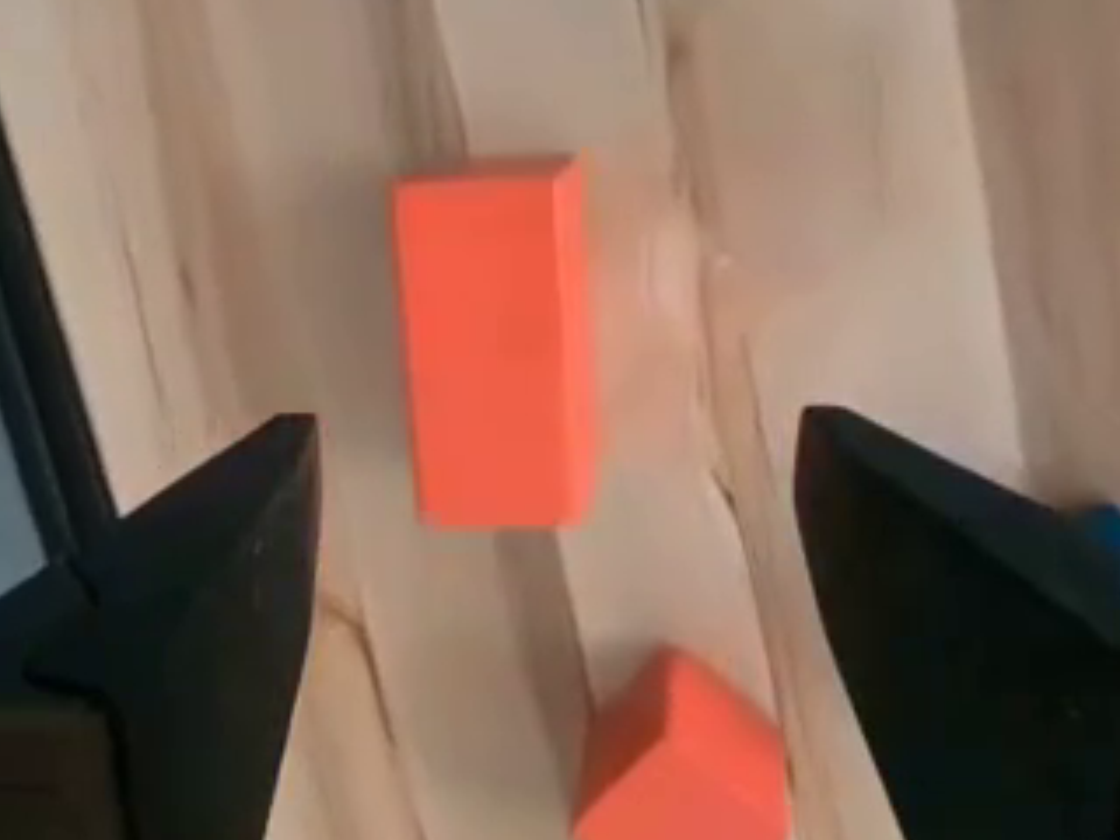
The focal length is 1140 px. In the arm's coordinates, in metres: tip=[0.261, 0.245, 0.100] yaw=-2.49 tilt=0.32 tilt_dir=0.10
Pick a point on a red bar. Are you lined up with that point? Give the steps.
Red bar: at (495, 341)
Spot straight below the gripper: (672, 256)
Error right in the picture ≈ -0.023 m
Error up in the picture ≈ -0.007 m
Picture right, in the arm's axes = (cos(yaw), sin(yaw)) = (cos(-2.49), sin(-2.49)) = (-0.795, -0.606)
Picture up, in the arm's axes = (-sin(yaw), cos(yaw)) = (0.606, -0.795)
Move = error right · picture right + error up · picture up = -0.023 · (-0.795, -0.606) + (-0.007) · (0.606, -0.795) = (0.014, 0.020) m
Target = tip + move = (0.261, 0.245) + (0.014, 0.020) = (0.275, 0.265) m
Length of the move = √(0.014² + 0.020²) = 0.024 m
Lined up (within 0.02 m)? 0.024 ≥ 0.02, so no
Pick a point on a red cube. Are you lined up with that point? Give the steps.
Red cube: at (680, 768)
Spot straight below the gripper: (672, 256)
Error right in the picture ≈ 0.007 m
Error up in the picture ≈ -0.087 m
Picture right, in the arm's axes = (cos(yaw), sin(yaw)) = (cos(-2.49), sin(-2.49)) = (-0.795, -0.606)
Picture up, in the arm's axes = (-sin(yaw), cos(yaw)) = (0.606, -0.795)
Move = error right · picture right + error up · picture up = 0.007 · (-0.795, -0.606) + (-0.087) · (0.606, -0.795) = (-0.058, 0.065) m
Target = tip + move = (0.261, 0.245) + (-0.058, 0.065) = (0.203, 0.310) m
Length of the move = √((-0.058)² + 0.065²) = 0.087 m
Lined up (within 0.02 m)? 0.087 ≥ 0.02, so no
